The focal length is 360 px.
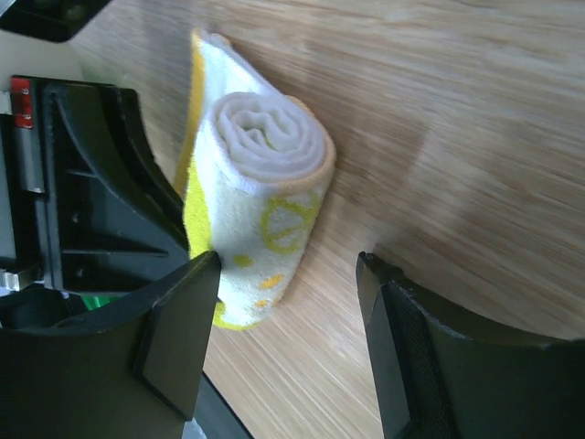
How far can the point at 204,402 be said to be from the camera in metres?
0.389

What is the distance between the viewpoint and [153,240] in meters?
0.177

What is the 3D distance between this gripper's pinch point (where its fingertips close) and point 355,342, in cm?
5.9

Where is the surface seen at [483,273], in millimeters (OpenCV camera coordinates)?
(62, 18, 116)

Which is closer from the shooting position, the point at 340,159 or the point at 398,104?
the point at 398,104

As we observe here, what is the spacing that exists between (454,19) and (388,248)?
80mm

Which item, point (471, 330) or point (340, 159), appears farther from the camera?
point (340, 159)

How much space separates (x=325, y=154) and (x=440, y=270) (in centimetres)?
5.8

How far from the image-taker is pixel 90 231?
178mm

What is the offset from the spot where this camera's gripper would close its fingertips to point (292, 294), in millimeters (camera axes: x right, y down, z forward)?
(2, 24, 51)

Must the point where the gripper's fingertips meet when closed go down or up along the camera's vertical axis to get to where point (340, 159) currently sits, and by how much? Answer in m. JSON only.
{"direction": "up", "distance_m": 0.042}

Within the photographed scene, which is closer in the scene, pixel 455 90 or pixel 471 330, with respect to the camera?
pixel 471 330

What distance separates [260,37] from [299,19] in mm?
26

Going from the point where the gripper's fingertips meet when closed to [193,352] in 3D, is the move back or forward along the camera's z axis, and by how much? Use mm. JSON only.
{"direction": "back", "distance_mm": 36}

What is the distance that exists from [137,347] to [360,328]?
0.378 feet

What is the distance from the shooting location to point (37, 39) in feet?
0.546

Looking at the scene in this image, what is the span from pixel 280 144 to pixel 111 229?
0.349 ft

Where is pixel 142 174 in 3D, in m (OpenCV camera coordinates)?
(-0.080, -0.024, 0.187)

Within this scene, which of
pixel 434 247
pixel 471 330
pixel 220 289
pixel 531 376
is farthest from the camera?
pixel 220 289

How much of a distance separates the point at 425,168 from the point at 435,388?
71 mm

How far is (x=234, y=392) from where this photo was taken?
317 mm

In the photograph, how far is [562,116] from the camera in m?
0.088

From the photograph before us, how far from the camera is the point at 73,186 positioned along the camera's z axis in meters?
0.168

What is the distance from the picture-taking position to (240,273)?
0.151 metres

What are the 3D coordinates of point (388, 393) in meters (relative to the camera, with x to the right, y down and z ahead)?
(0.029, 0.053, 0.108)

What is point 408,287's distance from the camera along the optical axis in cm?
10.4

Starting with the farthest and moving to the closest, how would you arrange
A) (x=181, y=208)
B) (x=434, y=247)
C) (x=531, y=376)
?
(x=181, y=208) > (x=434, y=247) > (x=531, y=376)
